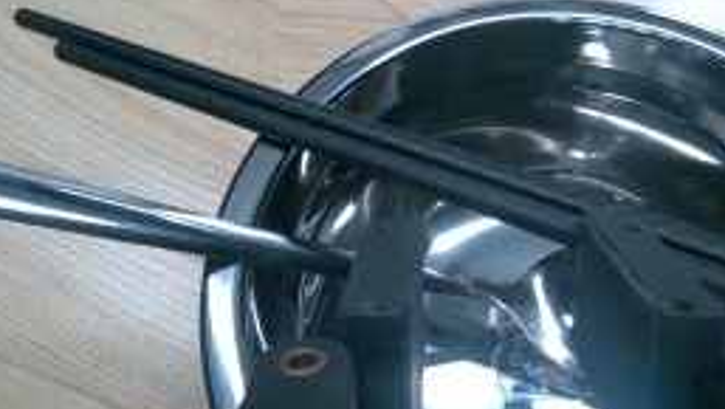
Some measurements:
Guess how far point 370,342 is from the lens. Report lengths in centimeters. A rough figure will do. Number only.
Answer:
7
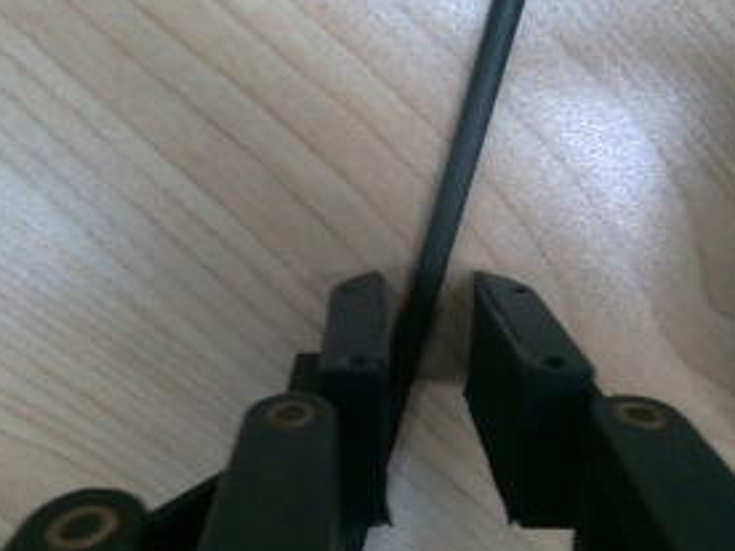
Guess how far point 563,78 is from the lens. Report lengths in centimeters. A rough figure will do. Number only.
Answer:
10
